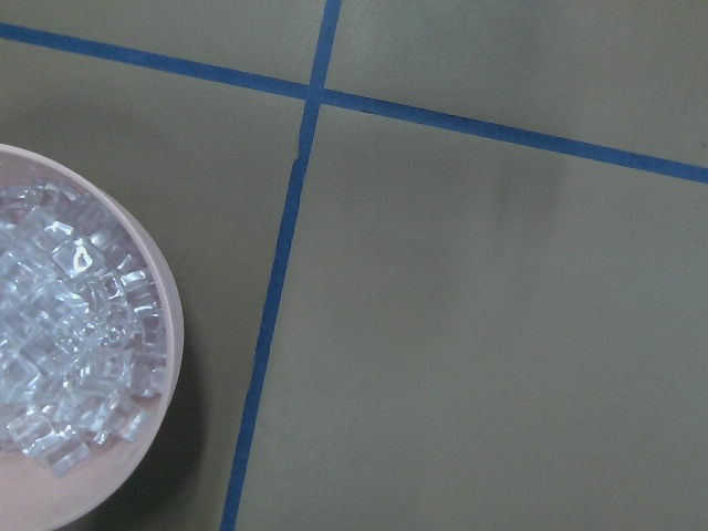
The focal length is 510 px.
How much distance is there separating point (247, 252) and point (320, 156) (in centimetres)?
8.1

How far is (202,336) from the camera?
348 mm

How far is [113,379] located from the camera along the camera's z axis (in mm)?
297

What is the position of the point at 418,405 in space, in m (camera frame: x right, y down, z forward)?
(0.043, 0.097, 0.351)

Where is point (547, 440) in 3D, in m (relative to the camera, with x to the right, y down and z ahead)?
(0.132, 0.122, 0.352)

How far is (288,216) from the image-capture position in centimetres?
34.4

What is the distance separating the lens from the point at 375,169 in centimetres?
34.3

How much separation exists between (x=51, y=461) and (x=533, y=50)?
394 mm

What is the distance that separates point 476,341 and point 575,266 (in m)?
0.084

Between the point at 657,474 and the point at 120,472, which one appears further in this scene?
the point at 657,474

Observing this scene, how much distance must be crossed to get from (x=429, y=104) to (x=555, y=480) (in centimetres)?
27.1

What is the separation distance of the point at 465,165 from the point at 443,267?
70 mm

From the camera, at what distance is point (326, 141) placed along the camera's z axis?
0.342 metres

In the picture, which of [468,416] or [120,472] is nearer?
[120,472]

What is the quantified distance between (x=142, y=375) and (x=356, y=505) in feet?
0.559

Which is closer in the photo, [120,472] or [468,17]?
[120,472]

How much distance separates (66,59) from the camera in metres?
0.339

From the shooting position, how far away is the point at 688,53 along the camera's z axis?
33.8cm

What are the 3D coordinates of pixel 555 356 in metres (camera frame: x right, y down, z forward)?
(0.137, 0.063, 0.349)

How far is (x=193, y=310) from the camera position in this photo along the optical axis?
1.141 feet

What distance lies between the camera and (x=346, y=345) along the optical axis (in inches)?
13.74
